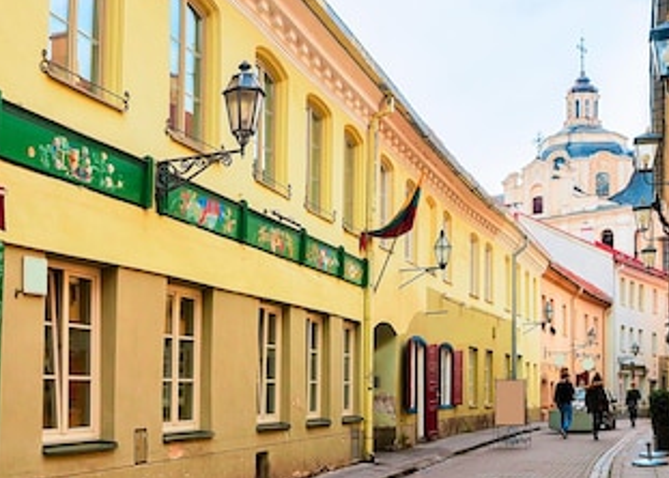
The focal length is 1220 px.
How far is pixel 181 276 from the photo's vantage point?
41.2ft

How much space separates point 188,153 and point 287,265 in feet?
12.5

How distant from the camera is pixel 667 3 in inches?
677

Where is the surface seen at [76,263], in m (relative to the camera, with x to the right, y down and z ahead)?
(-2.26, 0.22, 10.54)

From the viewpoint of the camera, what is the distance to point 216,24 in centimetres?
1369

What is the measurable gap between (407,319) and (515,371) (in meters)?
15.2

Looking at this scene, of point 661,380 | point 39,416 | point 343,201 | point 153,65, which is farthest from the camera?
point 661,380

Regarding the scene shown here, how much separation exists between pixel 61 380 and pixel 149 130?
274cm

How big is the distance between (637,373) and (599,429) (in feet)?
102

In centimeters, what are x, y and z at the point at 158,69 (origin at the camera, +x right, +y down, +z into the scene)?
(-176, -168, 1198)

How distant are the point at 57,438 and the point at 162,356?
2.08 m

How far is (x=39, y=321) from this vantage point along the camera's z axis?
31.4 ft

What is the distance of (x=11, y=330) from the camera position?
916 cm

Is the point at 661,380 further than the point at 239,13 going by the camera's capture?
Yes

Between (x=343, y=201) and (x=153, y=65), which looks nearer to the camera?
(x=153, y=65)

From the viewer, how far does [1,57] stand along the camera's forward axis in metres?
8.91

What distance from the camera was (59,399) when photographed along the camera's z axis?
1032 centimetres

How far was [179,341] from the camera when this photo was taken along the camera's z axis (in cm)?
1300

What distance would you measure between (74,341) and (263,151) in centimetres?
577

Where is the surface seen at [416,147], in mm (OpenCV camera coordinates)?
(1633, -1846, 24644)

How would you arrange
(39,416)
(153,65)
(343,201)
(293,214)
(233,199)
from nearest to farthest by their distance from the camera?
1. (39,416)
2. (153,65)
3. (233,199)
4. (293,214)
5. (343,201)

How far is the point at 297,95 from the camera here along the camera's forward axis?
667 inches

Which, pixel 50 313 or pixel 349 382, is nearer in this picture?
pixel 50 313
